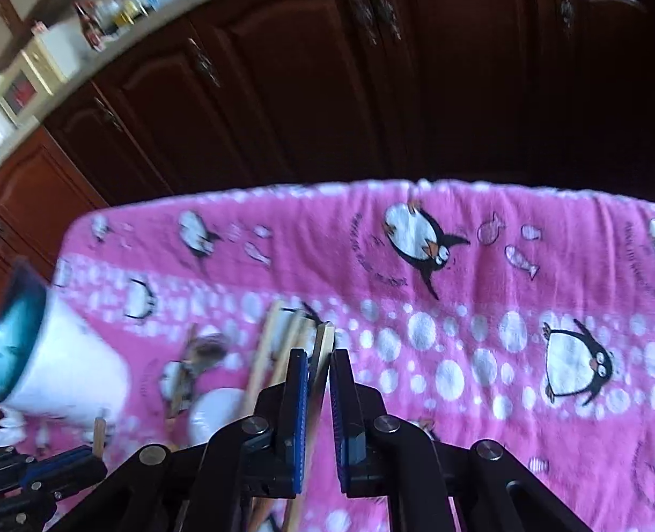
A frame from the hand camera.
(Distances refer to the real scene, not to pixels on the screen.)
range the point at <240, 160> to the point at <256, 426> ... 37.5 inches.
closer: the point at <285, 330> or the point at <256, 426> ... The point at <256, 426>.
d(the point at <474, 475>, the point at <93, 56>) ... 43.1 inches.
